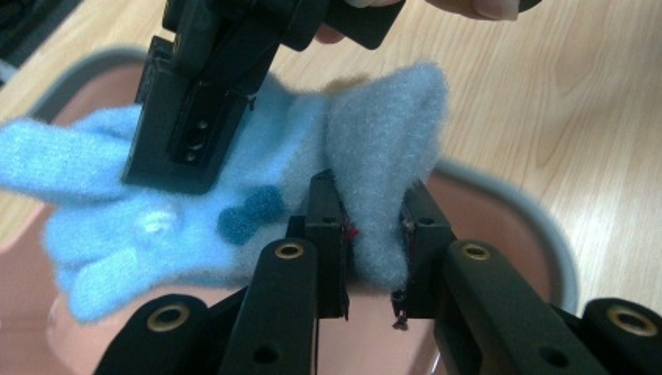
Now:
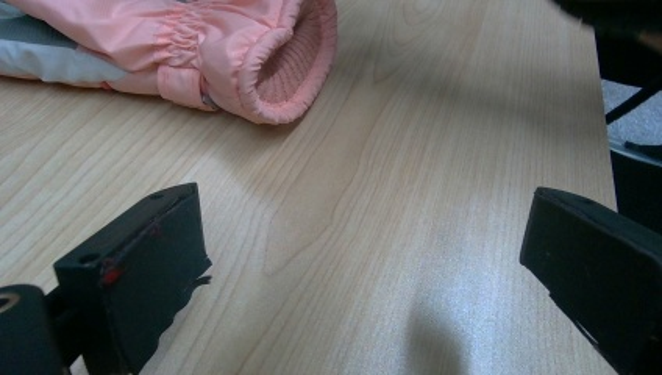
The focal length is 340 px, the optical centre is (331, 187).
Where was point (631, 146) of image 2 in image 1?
out of view
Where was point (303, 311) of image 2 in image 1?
[591, 102]
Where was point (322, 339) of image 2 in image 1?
[605, 113]
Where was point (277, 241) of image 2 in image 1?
[565, 72]
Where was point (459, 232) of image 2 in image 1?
out of view
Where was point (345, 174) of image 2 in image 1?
[598, 31]
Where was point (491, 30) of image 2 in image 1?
out of view
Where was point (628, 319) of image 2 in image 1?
on the gripper
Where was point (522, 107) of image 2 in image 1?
out of view
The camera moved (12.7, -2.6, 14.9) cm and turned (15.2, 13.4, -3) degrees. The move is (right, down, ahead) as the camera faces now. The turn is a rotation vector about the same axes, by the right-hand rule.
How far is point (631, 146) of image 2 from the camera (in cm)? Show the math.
In image 1: out of view, so can't triangulate
Depth ~ 103.7 cm
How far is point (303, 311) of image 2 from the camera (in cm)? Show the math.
In image 1: (591, 102)
Lens distortion: small
With the camera's turn undone = (591, 102) rotated by (-15.2, -13.4, 3) degrees = (479, 209)
Shift in x = 479 - 303 = 176 px
Pixels from centre = 479 - 331 = 148 px
Depth = (focal length * move right - pixels from centre * move ahead) / shift = (340 * 12.7 - 148 * 14.9) / 176 = (4318 - 2205.2) / 176 = 2112.8 / 176 = 12.0 cm
